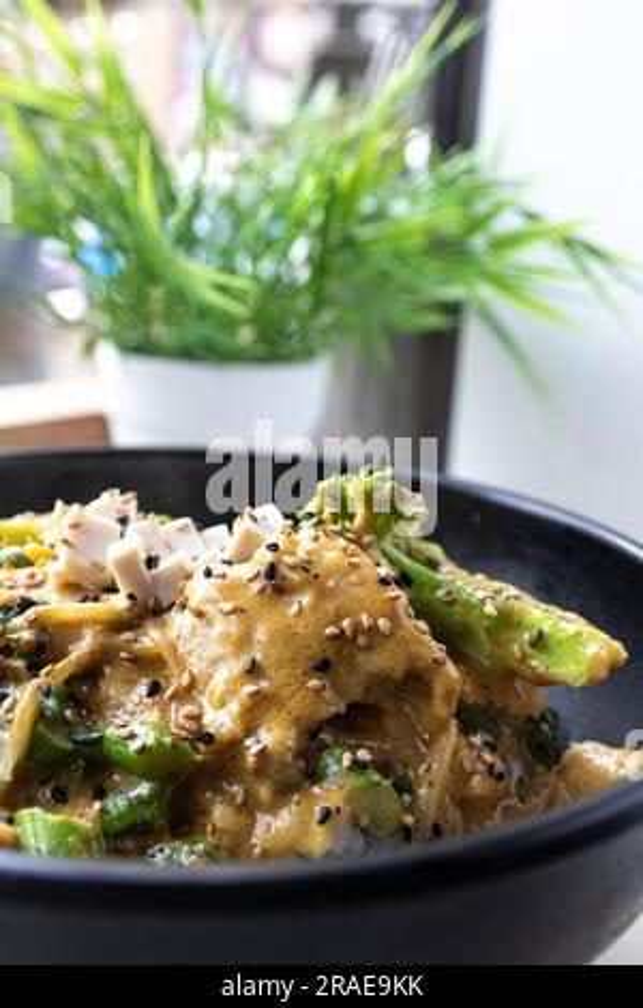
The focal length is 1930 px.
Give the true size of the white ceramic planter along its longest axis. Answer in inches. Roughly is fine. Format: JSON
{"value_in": 4}
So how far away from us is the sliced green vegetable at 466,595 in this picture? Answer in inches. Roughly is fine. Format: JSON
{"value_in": 19}
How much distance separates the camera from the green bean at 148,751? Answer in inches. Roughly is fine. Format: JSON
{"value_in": 17}
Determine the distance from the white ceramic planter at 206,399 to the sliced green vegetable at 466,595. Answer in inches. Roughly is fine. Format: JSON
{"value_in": 12}
